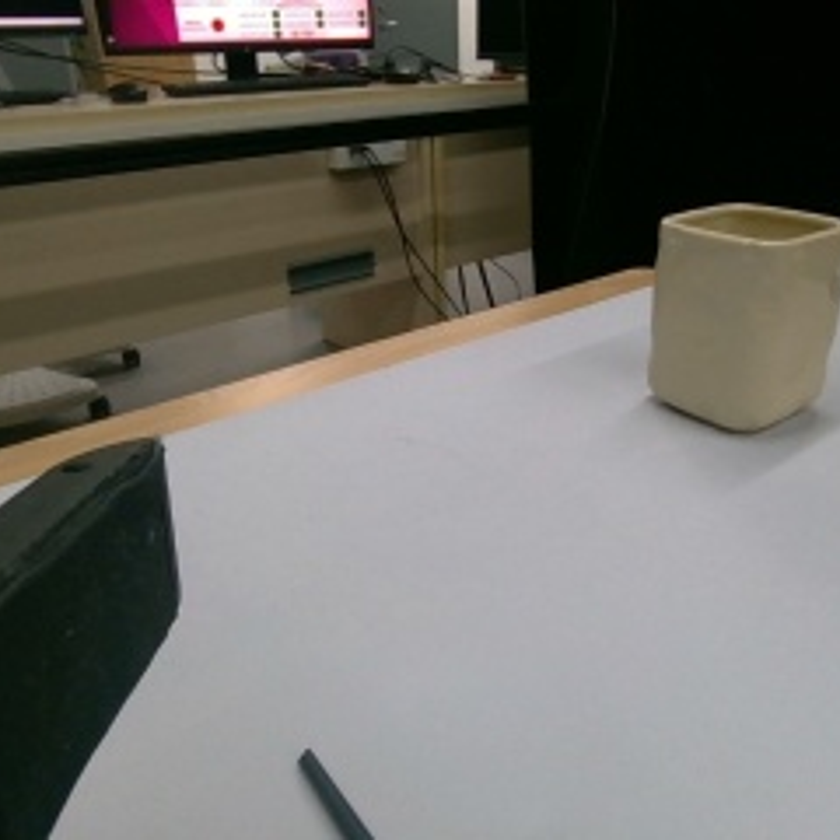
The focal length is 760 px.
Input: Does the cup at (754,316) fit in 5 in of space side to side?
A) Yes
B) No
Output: A) Yes
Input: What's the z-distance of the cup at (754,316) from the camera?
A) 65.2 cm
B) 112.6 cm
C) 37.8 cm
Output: C) 37.8 cm
